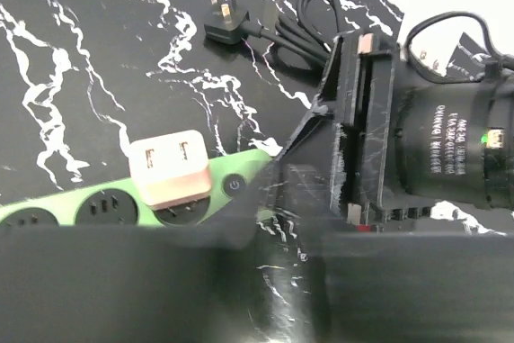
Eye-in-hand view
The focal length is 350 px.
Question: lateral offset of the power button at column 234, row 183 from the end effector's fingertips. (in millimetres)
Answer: left by 32 mm

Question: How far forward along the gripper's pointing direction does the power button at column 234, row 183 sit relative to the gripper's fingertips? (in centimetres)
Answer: 4.2 cm

